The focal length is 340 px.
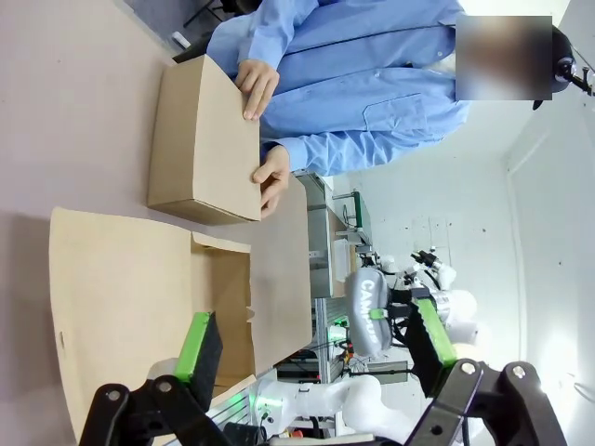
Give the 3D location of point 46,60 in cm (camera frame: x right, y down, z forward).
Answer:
(-28.5, -18.9, 27.1)

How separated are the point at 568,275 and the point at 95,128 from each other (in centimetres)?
343.3

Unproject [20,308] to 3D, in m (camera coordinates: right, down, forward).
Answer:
(-0.272, 0.079, 0.245)

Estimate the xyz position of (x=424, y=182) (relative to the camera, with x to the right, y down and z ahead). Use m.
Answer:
(1.534, -0.548, 3.857)

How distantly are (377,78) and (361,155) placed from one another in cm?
19.2

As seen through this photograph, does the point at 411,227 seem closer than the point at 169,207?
No

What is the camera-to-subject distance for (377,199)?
4.012 meters

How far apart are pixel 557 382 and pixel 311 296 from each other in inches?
103.47

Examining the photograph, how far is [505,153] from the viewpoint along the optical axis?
11.606 ft

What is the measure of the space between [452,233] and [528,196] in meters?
1.021

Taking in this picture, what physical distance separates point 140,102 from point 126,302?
30.3 centimetres

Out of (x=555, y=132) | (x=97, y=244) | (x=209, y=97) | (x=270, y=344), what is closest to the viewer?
(x=97, y=244)

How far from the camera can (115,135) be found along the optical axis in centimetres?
39.3

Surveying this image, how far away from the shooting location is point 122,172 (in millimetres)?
406

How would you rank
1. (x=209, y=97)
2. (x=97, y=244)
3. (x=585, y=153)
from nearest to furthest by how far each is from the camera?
(x=97, y=244) → (x=209, y=97) → (x=585, y=153)

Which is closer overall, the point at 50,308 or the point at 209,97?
the point at 50,308

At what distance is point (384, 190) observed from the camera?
3.999 m

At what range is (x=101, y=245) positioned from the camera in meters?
0.280

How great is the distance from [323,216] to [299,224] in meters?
0.998

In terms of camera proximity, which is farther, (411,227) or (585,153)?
(411,227)

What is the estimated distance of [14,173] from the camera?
0.810 ft

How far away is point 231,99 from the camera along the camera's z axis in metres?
0.541

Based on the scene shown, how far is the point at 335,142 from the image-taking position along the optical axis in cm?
74.5
